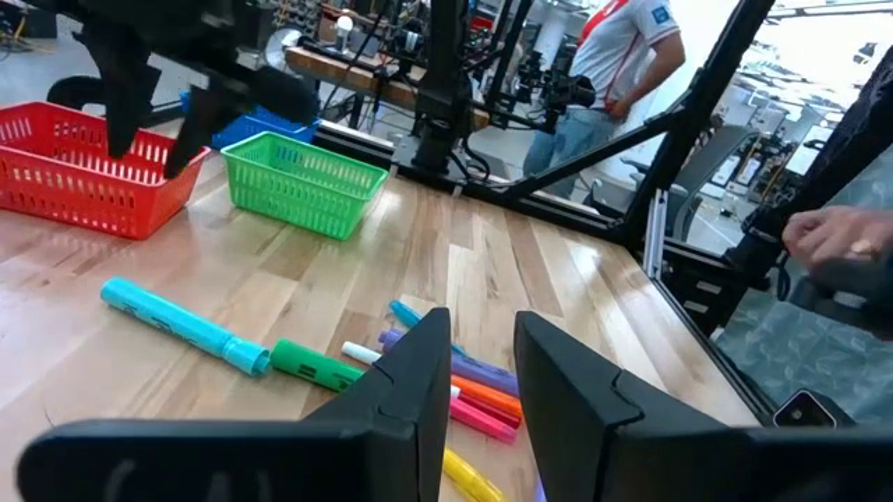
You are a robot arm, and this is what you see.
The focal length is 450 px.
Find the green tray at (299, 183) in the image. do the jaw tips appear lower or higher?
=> lower
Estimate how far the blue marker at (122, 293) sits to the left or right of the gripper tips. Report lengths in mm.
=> 230 millimeters left
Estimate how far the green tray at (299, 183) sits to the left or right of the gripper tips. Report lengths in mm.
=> 162 millimeters left
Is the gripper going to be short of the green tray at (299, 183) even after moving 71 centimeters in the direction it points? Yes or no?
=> no
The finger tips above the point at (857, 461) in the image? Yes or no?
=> yes
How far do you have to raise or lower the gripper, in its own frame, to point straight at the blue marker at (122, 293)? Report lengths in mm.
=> 70 millimeters down
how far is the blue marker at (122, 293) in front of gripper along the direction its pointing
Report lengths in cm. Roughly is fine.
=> roughly 18 centimeters
